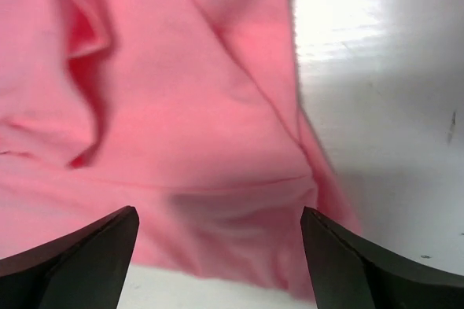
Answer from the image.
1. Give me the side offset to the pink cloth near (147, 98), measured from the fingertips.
Left by 4.3 cm.
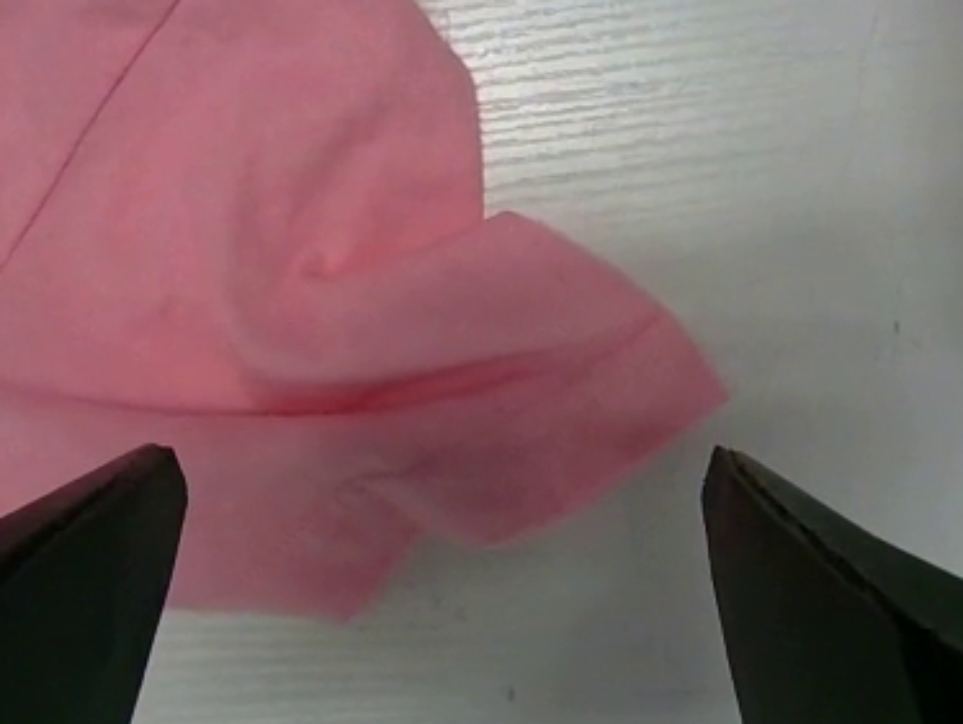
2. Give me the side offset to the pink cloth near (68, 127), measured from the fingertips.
Left by 8.3 cm.
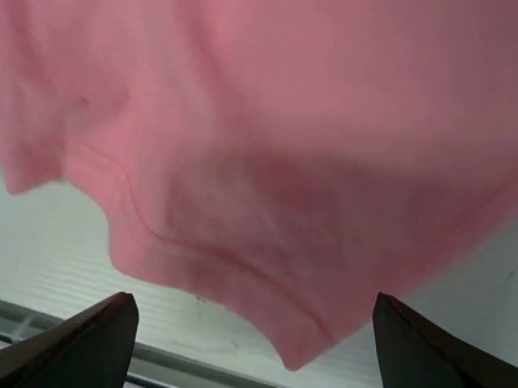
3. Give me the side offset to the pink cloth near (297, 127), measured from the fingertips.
Right by 1.3 cm.
